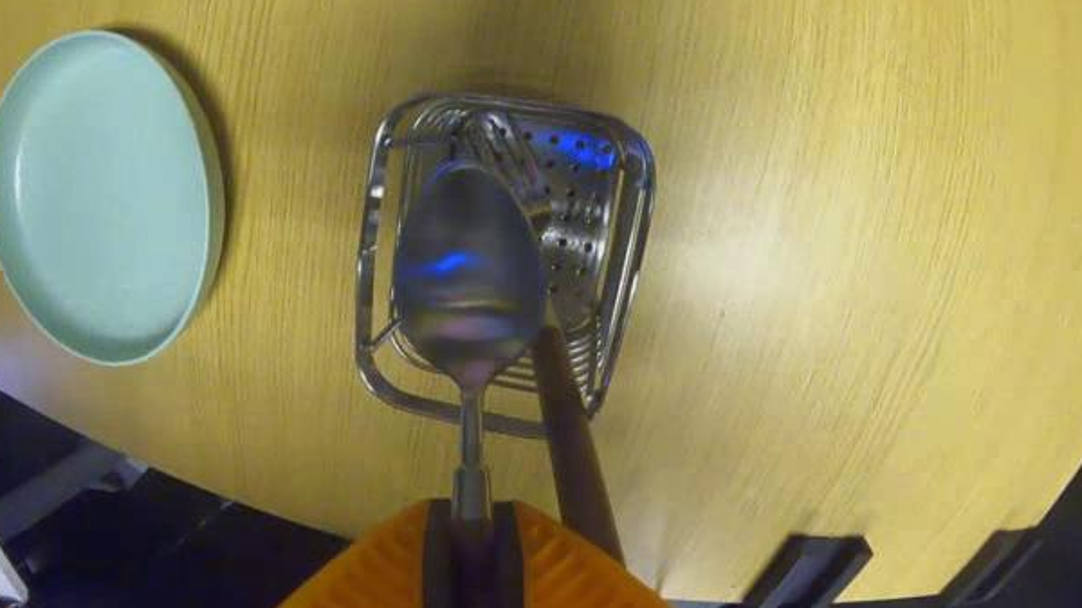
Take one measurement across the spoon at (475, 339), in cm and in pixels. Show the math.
Physical span: about 3.2 cm
Opposite edges: (415, 349), (538, 330)
Span in the image = sqrt((538 - 415)^2 + (349 - 330)^2) = 124 px
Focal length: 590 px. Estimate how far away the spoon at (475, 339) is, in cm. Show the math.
Depth = focal length * physical span / span in the image = 590 * 3.2 / 124 = 15.2 cm
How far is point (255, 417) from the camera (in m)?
0.319
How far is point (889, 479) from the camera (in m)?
0.245
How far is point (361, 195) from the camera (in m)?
0.267
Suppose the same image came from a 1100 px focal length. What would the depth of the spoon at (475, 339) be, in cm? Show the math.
Depth = focal length * physical span / span in the image = 1100 * 3.2 / 124 = 28.4 cm
